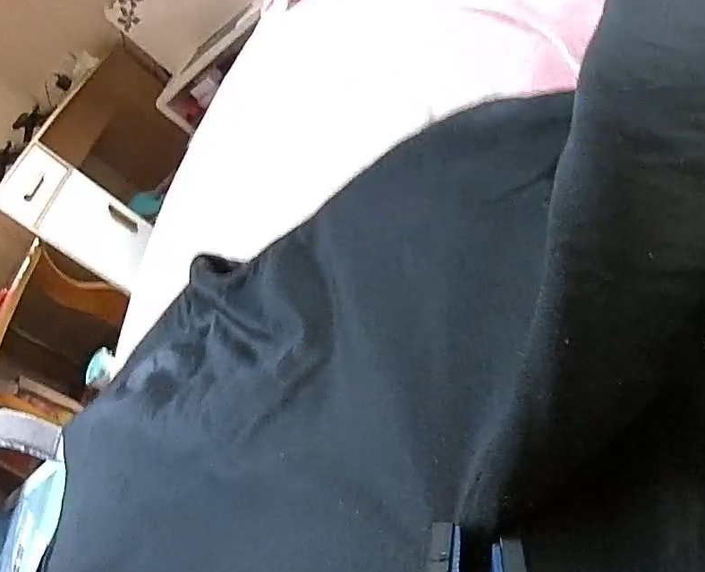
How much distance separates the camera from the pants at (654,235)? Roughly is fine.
about 5 in

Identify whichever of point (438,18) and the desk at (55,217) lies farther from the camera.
the desk at (55,217)

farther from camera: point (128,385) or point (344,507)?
point (128,385)

